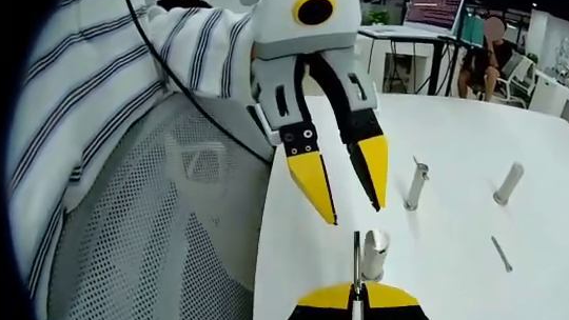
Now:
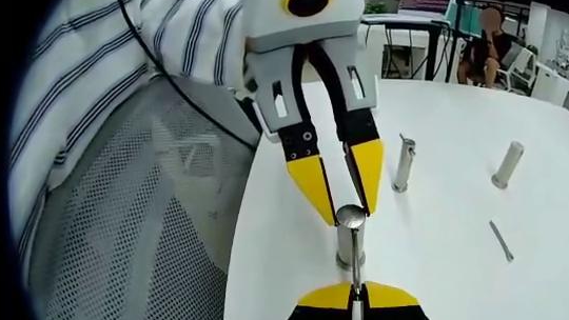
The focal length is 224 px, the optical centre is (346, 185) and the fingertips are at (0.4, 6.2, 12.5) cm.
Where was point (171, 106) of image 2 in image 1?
[190, 123]
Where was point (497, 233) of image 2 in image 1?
[498, 247]
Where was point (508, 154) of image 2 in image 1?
[509, 174]
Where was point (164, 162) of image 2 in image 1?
[185, 179]
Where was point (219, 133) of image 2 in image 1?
[237, 149]
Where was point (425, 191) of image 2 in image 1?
[433, 207]
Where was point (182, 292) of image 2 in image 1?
[203, 306]
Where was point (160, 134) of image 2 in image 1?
[180, 149]
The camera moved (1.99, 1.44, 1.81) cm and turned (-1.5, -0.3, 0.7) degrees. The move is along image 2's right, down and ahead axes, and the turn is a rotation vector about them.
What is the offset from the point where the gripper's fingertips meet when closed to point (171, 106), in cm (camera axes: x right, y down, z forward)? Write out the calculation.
Match in image 1: (190, 123)
Lens distortion: too large to triangulate
Depth by eye ≈ 19.0 cm
Right of the camera ≈ -20.5 cm
Down from the camera ≈ -9.2 cm
Offset = (right, down, depth) − fingertips = (-20.5, -9.2, 19.0) − (0.4, 6.2, 12.5) = (-20.9, -15.4, 6.5) cm
If I closed now, would that point be between the fingertips? no
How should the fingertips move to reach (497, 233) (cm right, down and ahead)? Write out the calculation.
Match in image 1: (498, 247)
Lens distortion: too large to triangulate
Depth by eye ≈ 20.1 cm
Right of the camera ≈ 16.6 cm
Down from the camera ≈ 5.2 cm
Offset = (right, down, depth) − fingertips = (16.6, 5.2, 20.1) − (0.4, 6.2, 12.5) = (16.2, -1.0, 7.6) cm
If I closed now, would that point be between the fingertips? no
